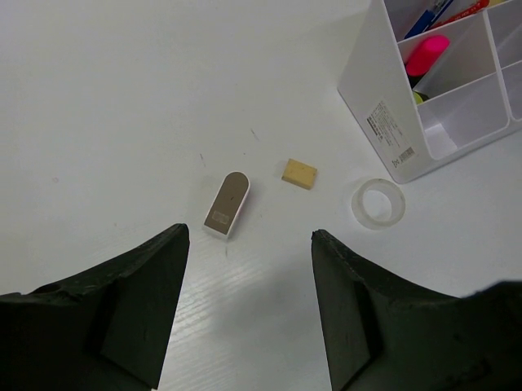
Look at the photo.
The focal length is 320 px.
The width across the tan eraser at (299,174) works out to 0.031 meters.
The tan eraser at (299,174) is at a depth of 0.334 meters.
In this image, the depth of the highlighter at (426,53) is roughly 0.280 meters.
